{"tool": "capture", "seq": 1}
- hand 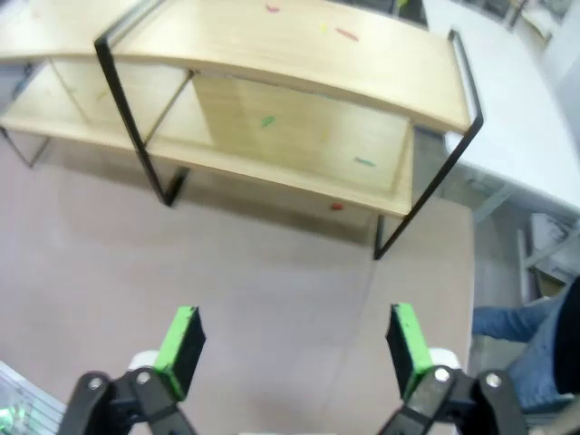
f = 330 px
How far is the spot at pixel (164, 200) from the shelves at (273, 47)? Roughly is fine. Best guess: 37 cm.
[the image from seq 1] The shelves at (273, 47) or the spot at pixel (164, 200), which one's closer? The nearer one is the shelves at (273, 47).
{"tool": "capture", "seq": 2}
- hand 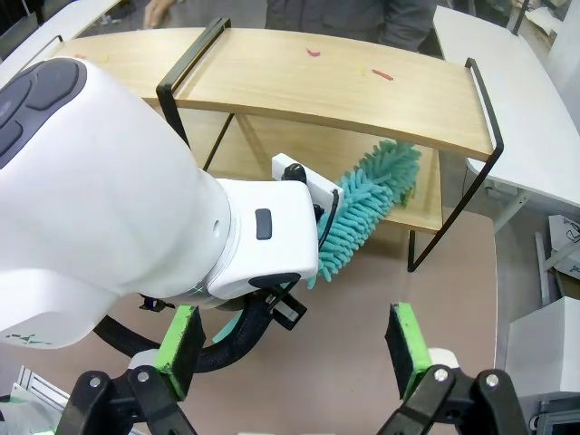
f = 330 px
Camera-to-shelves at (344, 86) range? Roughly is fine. I'd estimate 38 cm.
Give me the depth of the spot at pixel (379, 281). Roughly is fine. The camera is 61 cm from the spot at pixel (379, 281).
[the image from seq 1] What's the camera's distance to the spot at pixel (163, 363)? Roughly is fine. Looks like 10 cm.
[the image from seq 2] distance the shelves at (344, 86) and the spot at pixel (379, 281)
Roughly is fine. Close to 38 cm.
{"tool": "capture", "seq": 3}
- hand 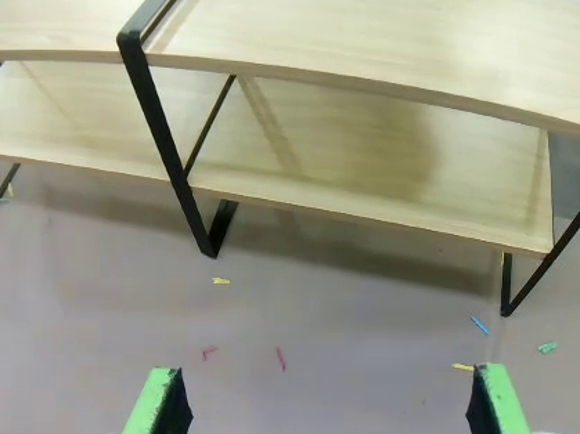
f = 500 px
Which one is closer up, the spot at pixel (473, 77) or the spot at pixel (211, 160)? The spot at pixel (473, 77) is closer.
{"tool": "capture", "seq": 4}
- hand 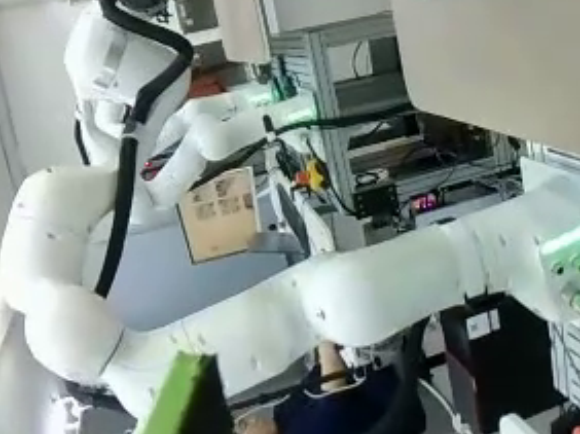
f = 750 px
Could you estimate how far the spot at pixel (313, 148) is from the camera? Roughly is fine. 232 cm or so.
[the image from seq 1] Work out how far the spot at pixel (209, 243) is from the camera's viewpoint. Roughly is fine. Approximately 57 cm.
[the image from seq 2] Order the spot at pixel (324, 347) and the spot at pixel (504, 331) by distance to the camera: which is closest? The nearer one is the spot at pixel (324, 347).
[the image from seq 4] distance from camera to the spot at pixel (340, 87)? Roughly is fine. That's 246 cm.
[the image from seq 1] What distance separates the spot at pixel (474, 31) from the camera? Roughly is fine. Depth: 108 cm.
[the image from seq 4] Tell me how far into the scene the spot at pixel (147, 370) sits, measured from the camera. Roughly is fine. Approximately 81 cm.
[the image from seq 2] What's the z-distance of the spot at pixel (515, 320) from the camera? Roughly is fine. 122 cm.
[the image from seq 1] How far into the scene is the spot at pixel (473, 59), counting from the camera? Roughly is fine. Estimated at 95 cm.
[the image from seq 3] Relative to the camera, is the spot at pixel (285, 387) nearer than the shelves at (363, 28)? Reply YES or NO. NO
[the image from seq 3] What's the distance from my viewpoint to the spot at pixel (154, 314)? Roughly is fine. That's 63 cm.
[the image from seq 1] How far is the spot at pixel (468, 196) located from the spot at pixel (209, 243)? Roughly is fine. approx 139 cm
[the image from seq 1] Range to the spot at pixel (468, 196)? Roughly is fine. That's 147 cm.
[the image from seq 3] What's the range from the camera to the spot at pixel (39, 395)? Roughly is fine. Roughly 57 cm from the viewpoint.
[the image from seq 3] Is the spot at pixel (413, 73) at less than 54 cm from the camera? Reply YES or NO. YES
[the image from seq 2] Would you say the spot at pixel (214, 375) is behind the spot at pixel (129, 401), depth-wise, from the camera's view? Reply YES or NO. YES
